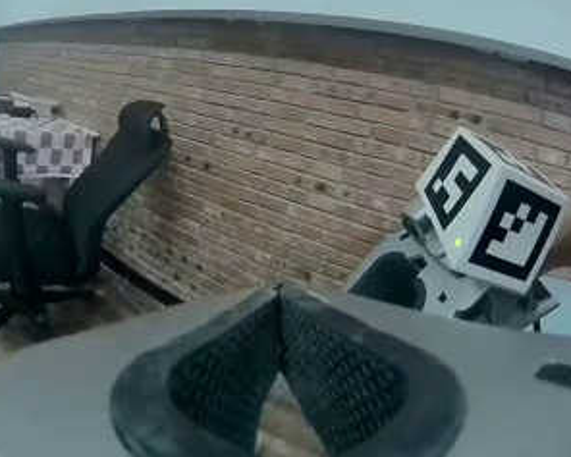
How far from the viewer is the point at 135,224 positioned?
4.832 feet

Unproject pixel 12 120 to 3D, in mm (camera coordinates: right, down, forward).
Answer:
(-1455, -472, 1116)

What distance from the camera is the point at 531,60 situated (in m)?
0.681

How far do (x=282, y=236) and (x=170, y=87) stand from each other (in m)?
0.861

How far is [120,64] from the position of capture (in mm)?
1290

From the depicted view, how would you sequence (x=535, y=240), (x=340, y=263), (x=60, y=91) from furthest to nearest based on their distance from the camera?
(x=60, y=91) → (x=340, y=263) → (x=535, y=240)

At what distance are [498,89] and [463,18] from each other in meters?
0.271

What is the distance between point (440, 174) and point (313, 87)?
2.974ft

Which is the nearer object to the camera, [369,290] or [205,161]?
[369,290]

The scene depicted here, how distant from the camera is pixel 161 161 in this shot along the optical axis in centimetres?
96.2

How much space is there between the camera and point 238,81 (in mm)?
1069

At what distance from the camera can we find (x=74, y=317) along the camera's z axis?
1191mm

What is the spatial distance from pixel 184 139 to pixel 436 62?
1076 mm

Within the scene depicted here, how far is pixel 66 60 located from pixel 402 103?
213.9 centimetres

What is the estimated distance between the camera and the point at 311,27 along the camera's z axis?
90.7 centimetres

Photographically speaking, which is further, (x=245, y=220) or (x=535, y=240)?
(x=245, y=220)

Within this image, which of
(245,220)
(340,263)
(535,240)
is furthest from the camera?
(245,220)

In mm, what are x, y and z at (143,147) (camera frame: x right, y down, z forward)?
(-543, -288, 1009)

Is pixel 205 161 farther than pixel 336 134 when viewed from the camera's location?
Yes

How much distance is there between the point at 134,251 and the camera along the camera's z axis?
1523 mm

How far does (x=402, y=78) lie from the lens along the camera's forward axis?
0.854 m

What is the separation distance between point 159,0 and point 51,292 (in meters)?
1.394

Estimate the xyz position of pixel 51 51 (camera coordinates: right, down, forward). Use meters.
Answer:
(-1.809, -1.231, 1.546)
